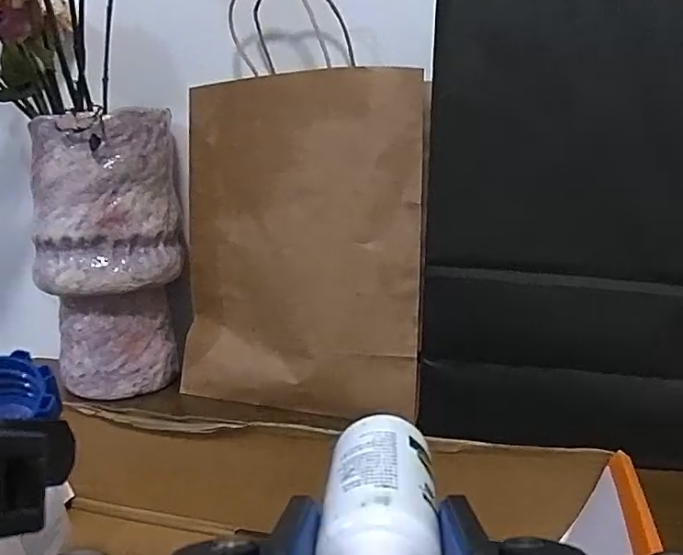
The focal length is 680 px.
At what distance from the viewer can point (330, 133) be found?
518 mm

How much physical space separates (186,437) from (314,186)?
0.786 ft

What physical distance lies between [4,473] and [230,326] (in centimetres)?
46.1

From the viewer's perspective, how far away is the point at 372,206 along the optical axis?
0.510 m

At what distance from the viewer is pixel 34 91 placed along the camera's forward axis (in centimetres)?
53.0

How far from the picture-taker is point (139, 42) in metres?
0.614

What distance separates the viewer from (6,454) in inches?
4.34

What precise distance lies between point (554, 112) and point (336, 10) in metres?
0.227

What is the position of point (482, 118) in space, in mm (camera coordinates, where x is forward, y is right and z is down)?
(433, 91, -106)

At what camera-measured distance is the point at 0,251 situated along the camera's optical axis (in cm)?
71.4

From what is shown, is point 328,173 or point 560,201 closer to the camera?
point 560,201

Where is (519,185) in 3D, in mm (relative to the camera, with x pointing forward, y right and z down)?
(432, 115, -61)

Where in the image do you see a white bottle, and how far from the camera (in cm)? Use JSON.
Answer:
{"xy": [382, 515], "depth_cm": 12.8}

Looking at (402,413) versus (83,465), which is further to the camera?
(402,413)

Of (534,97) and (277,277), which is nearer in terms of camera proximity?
(534,97)

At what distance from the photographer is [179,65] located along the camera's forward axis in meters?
0.606

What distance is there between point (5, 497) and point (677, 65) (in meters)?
0.431

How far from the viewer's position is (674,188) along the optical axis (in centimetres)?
39.9
